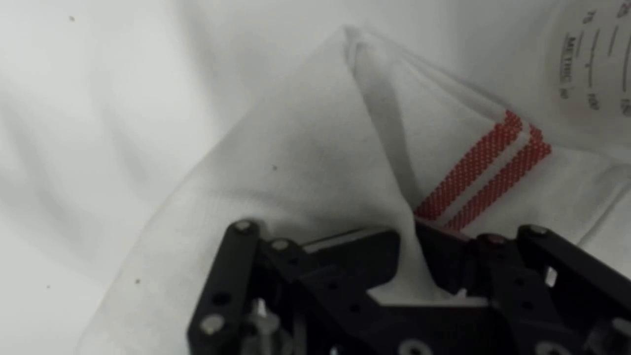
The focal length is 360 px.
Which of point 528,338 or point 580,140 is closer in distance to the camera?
point 528,338

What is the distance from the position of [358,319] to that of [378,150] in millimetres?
77

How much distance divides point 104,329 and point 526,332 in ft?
0.518

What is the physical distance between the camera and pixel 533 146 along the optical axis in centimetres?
14.8

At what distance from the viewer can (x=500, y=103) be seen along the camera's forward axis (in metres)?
0.147

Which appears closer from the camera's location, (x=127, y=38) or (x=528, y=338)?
(x=528, y=338)

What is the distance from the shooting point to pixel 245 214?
142 mm

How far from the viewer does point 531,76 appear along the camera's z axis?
145 millimetres

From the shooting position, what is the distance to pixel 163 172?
0.463 feet

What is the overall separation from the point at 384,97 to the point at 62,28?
11.6cm

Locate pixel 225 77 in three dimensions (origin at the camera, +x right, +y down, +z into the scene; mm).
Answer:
(-33, -37, 133)

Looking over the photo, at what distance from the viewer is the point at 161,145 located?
0.137 m

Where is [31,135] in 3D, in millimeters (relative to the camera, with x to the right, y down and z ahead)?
(-103, -16, 132)

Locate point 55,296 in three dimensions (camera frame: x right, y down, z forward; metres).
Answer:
(-0.109, 0.049, 0.152)

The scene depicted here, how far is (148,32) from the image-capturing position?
124 mm

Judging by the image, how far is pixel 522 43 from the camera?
0.141m

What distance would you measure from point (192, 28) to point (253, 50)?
0.021 m

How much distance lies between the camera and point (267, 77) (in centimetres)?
13.6

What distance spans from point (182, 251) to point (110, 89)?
6.6 cm

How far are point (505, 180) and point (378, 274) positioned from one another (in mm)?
68
